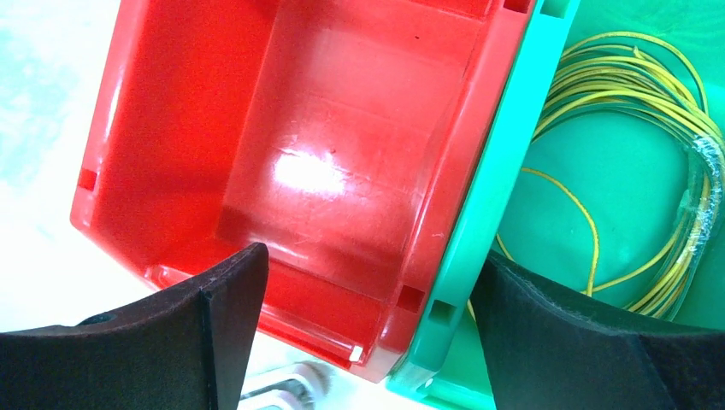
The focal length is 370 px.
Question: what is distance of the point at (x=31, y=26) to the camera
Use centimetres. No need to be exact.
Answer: 21

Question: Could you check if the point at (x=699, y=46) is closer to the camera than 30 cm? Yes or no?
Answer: yes

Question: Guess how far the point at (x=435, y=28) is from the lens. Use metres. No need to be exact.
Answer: 0.16

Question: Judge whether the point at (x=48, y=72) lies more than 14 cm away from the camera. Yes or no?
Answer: yes

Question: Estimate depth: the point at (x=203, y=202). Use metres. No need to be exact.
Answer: 0.17

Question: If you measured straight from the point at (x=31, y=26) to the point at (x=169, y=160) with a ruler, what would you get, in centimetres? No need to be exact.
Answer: 15

